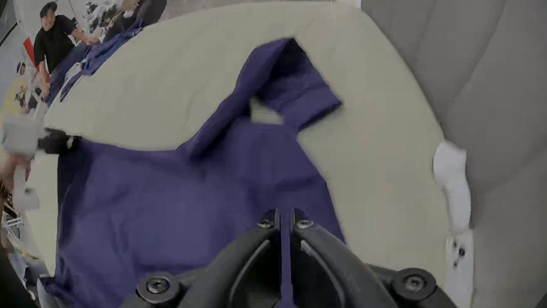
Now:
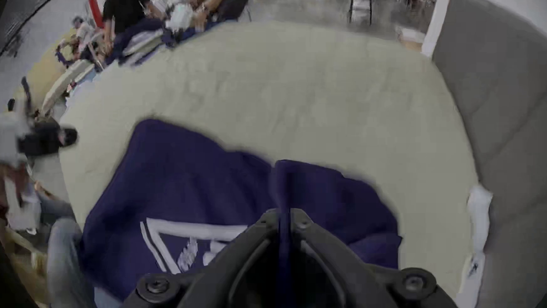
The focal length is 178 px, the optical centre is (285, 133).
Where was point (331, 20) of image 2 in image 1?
[263, 0]
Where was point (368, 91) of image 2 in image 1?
hidden
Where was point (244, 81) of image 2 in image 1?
[141, 87]
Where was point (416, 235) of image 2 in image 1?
[359, 234]
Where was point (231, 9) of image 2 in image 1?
[149, 12]
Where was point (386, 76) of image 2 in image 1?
[300, 35]
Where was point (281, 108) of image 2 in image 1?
[170, 105]
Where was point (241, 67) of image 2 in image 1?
[142, 72]
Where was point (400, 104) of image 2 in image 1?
[317, 60]
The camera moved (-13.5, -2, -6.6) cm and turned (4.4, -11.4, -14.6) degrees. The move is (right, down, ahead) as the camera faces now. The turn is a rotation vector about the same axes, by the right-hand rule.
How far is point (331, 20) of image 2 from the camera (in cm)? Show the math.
Match in image 1: (263, 0)
Lens distortion: too large to triangulate
Depth ≈ 245.3 cm
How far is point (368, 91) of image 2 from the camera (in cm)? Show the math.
Match in image 1: hidden, so can't triangulate
Depth ≈ 44.2 cm
